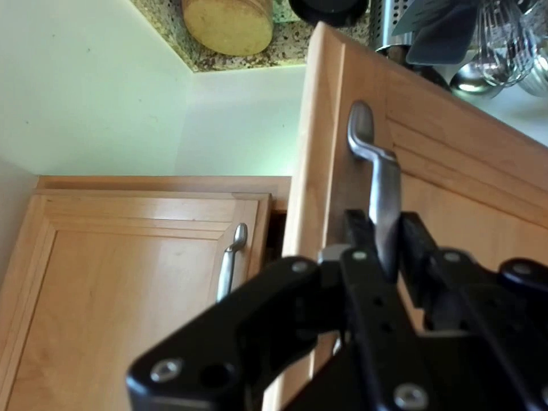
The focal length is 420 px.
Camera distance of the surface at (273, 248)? The surface at (273, 248) sits 47.3 cm from the camera.
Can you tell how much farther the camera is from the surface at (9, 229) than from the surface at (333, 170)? Measured from the camera, the surface at (9, 229) sits behind the surface at (333, 170) by 42.0 cm.
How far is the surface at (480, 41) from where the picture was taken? The distance from the camera to the surface at (480, 41) is 60.9 cm.
